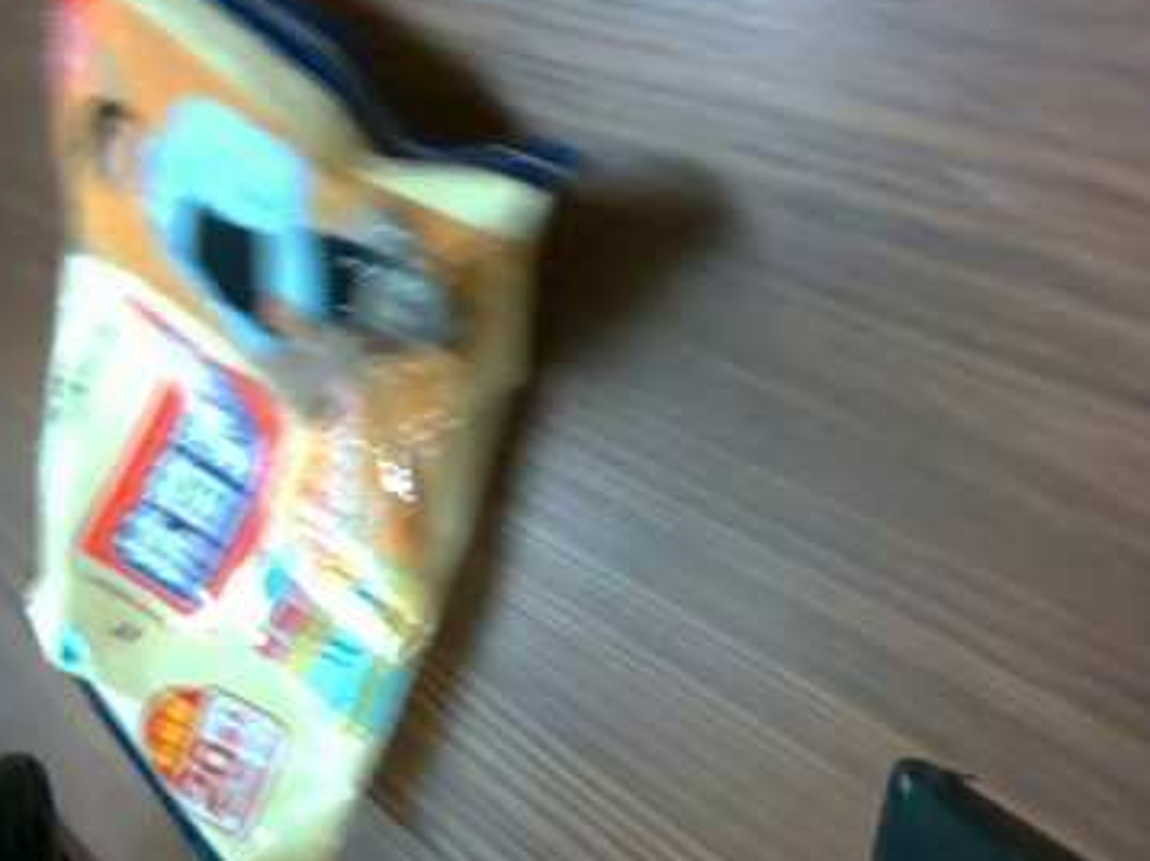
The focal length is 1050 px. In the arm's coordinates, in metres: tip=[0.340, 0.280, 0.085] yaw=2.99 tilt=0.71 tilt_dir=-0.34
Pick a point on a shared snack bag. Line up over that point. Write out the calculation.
Shared snack bag: pixel (287, 367)
Where the gripper would land: (857, 508)
Gap right in the image ≈ -0.094 m
Gap up in the image ≈ 0.014 m
Image right, in the arm's axes = (cos(yaw), sin(yaw)) = (cos(2.99), sin(2.99)) = (-0.989, 0.151)
Image up, in the arm's axes = (-sin(yaw), cos(yaw)) = (-0.151, -0.989)
Move = gap right × image right + gap up × image up = -0.094 × (-0.989, 0.151) + 0.014 × (-0.151, -0.989) = (0.091, -0.028) m
New position = tip + move = (0.340, 0.280) + (0.091, -0.028) = (0.431, 0.252) m
Length of the move = √(0.091² + (-0.028)²) = 0.095 m
Lined up already (within 0.02 m)? 0.095 ≥ 0.02, so no
